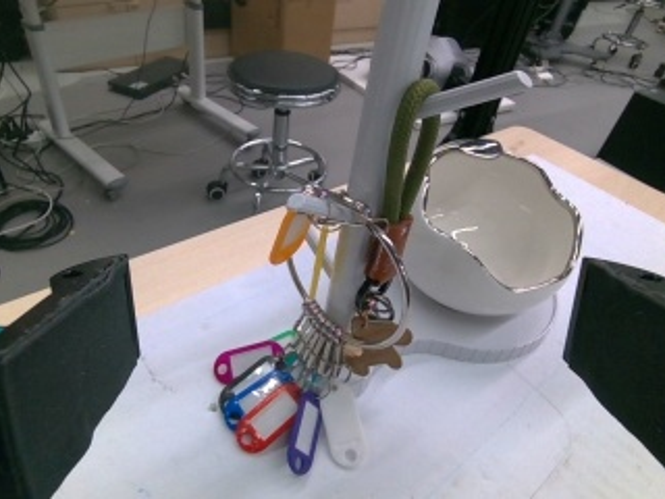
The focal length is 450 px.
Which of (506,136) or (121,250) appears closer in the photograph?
(506,136)

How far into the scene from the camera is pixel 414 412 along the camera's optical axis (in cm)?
29.8

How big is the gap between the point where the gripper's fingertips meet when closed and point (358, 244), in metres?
0.111

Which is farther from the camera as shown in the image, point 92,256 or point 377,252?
point 92,256

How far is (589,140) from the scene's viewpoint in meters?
2.306

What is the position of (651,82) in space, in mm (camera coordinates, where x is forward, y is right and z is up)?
(3164, 2152, 1134)

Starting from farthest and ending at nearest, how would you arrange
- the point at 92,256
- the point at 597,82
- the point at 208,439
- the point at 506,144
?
1. the point at 597,82
2. the point at 92,256
3. the point at 506,144
4. the point at 208,439

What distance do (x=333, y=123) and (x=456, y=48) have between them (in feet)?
2.612

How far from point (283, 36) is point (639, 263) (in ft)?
6.282

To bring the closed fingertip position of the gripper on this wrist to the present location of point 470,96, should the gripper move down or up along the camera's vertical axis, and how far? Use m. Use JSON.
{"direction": "up", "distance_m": 0.062}

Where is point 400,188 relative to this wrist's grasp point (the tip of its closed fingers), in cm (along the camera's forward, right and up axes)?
(8.5, 2.6, 3.4)

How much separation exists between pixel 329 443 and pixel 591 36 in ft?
13.947

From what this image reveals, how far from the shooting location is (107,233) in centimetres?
130.1

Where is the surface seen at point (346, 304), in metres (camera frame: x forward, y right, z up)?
(0.251, 0.007, -0.030)

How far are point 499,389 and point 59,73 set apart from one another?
7.815ft

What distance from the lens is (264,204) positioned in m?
1.488

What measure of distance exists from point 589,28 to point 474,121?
3.112 metres

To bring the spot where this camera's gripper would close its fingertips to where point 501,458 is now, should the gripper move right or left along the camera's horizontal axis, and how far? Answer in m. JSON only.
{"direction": "right", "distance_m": 0.101}

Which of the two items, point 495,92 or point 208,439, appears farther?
point 208,439

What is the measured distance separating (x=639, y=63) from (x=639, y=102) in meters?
2.044

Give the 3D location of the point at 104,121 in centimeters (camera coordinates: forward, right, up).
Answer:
(177.7, -92.9, 52.1)

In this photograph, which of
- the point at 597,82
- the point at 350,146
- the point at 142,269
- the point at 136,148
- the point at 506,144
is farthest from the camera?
the point at 597,82

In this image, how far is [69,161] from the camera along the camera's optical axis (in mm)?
1535

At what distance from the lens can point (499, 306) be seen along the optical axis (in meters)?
0.312

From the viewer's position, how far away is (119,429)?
258 millimetres

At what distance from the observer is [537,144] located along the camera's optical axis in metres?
0.669

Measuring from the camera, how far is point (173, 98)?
2.000 m
